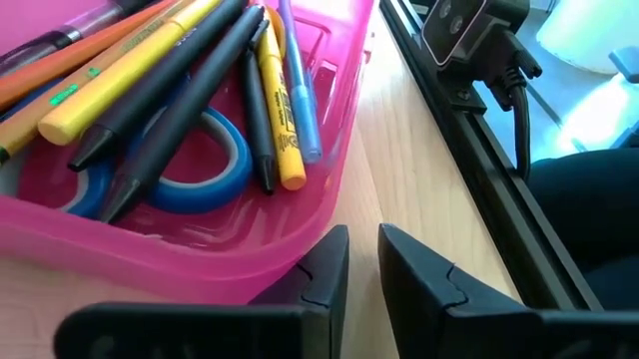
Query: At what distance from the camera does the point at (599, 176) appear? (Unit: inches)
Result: Approx. 16.1 in.
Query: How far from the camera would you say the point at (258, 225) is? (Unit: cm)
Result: Approx. 11.7 cm.
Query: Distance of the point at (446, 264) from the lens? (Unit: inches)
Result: Approx. 2.9 in.
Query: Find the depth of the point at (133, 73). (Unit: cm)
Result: Approx. 11.8 cm.
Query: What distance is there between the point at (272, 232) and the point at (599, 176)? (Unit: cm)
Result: Approx. 47.3 cm.
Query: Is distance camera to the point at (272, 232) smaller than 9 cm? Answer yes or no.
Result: No.
